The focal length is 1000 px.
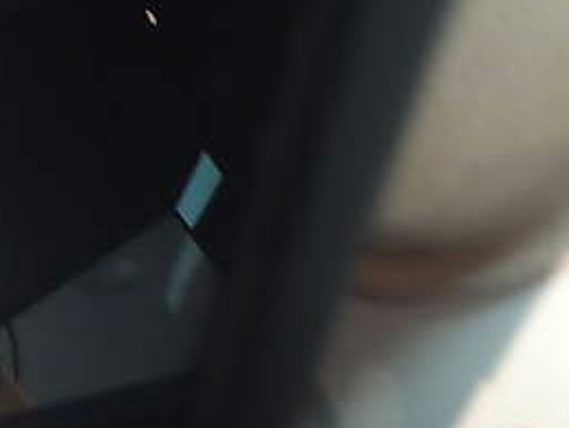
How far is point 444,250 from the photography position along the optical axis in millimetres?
115

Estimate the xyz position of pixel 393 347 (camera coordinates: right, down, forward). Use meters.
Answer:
(0.013, 0.016, 0.123)

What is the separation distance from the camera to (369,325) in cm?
12.5

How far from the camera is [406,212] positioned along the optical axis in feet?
0.380

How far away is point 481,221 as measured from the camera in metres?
0.110

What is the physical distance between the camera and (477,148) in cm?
10.9

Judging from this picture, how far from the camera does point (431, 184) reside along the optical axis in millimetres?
113

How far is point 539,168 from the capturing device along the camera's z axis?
104mm

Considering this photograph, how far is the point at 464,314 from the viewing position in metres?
0.117

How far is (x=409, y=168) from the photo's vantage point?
0.375 feet
